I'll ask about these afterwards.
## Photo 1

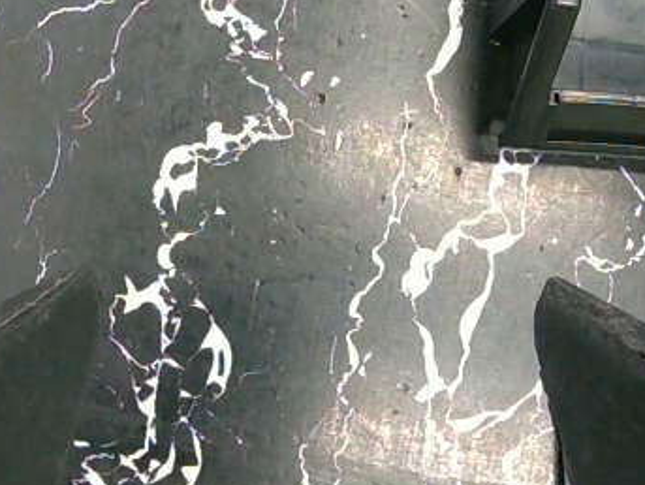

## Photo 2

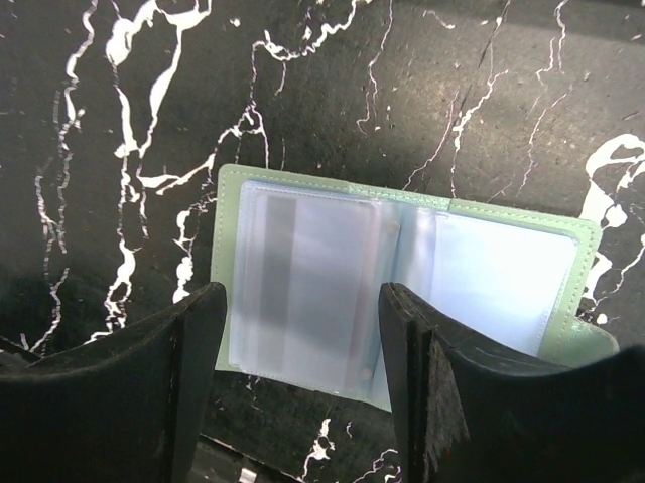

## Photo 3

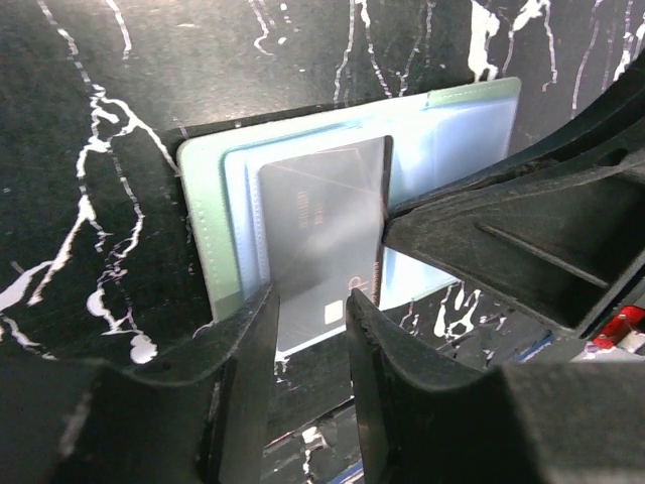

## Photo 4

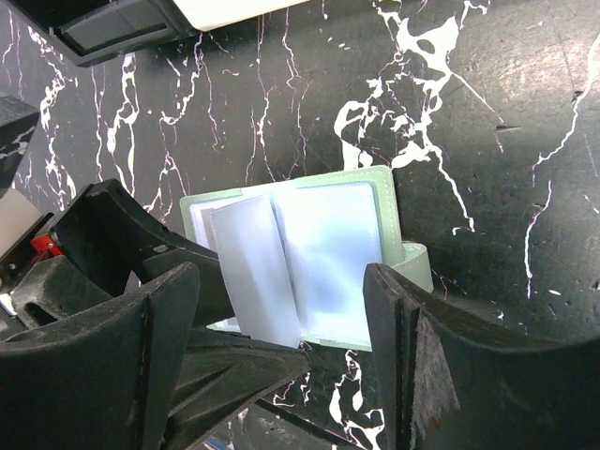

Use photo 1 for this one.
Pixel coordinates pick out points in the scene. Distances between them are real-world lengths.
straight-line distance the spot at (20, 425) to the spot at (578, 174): 25.1 centimeters.
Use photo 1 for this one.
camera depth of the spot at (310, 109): 30.1 centimeters.
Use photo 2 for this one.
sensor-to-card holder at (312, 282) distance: 18.7 centimeters.
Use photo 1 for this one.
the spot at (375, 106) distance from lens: 30.2 centimeters.
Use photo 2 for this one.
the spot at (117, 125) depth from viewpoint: 19.0 centimeters.
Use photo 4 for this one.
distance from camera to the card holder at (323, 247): 21.1 centimeters.
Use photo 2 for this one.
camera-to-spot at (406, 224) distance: 16.9 centimeters.
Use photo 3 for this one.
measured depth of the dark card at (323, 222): 14.7 centimeters.
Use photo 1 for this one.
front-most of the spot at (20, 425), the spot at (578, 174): The spot at (20, 425).
